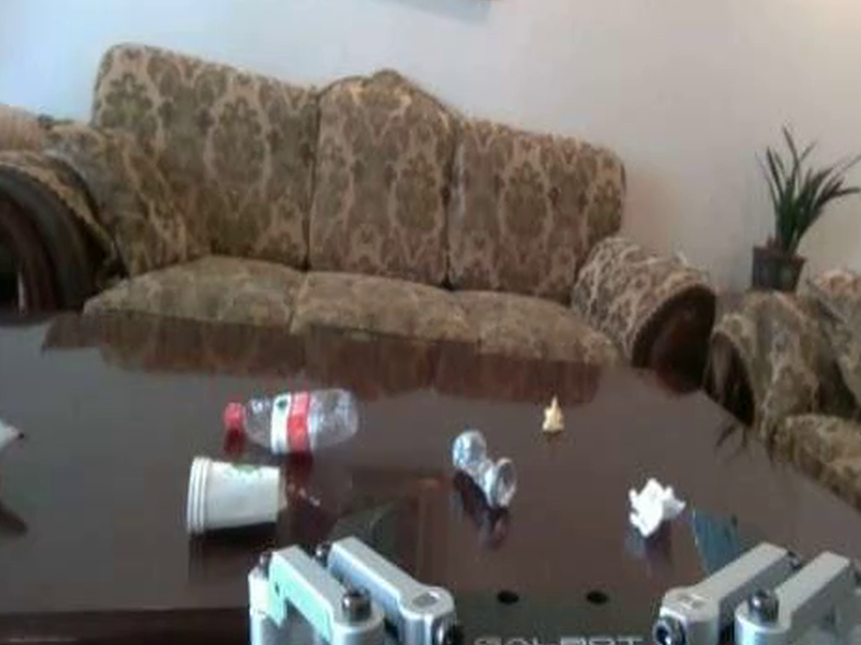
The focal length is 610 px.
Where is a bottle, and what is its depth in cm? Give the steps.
Position in the image: (308, 420)
Opposite edges: (227, 430), (356, 416)
Size in the image = sqrt((356 - 227)**2 + (430 - 416)**2) = 130 px
Actual size ~ 21.0 cm
Distance from the camera = focal length * actual size / size in the image = 610 * 21.0 / 130 = 98.5 cm
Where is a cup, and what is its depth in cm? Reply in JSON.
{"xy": [230, 494], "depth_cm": 73.3}
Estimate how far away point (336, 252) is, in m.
2.326
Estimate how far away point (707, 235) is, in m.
3.115
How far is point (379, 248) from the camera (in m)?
2.370
